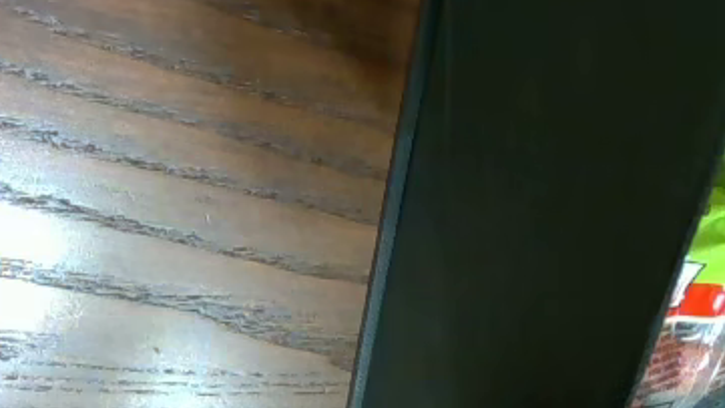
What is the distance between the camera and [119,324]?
0.457 feet

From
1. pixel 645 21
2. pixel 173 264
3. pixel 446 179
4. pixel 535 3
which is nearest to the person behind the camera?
pixel 645 21

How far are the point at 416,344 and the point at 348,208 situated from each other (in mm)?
33

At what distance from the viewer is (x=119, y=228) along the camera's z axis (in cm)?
13.2

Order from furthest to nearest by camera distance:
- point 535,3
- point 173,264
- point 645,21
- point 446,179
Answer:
point 173,264 > point 446,179 > point 535,3 > point 645,21

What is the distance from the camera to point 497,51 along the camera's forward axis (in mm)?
100

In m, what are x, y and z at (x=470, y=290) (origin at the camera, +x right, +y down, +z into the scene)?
(0.018, 0.014, 0.103)

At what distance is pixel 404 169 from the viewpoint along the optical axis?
0.14m

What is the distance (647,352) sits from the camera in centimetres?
6.5

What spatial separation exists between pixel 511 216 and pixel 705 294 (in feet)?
0.22

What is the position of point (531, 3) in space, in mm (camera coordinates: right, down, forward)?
(24, -28, 91)

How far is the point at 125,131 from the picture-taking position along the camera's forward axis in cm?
12.5

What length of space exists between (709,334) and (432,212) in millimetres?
71

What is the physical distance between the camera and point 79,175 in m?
0.13

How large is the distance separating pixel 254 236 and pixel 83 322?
0.04 m

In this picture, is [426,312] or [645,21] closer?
[645,21]

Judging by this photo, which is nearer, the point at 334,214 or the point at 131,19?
the point at 131,19

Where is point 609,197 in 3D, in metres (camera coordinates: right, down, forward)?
(0.028, -0.001, 0.071)

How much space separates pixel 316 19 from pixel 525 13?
4.6cm

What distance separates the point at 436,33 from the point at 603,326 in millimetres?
72

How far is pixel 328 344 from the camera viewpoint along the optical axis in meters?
0.15

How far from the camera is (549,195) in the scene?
0.08 meters

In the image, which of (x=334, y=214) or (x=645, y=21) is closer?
(x=645, y=21)
